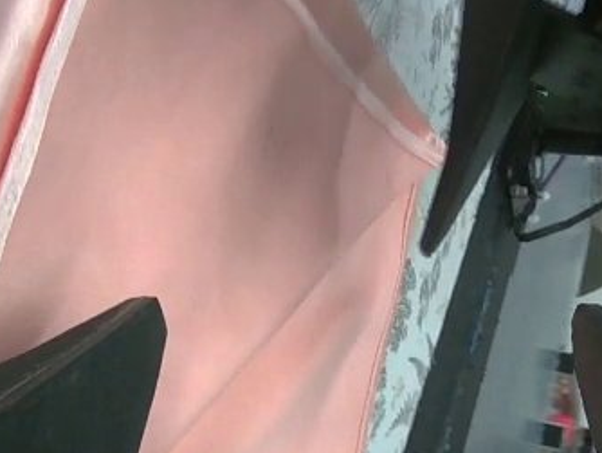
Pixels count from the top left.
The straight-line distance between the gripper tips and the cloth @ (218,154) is 81 mm.
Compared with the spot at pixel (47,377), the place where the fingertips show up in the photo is higher.
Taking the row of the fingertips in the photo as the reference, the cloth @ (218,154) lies above it.
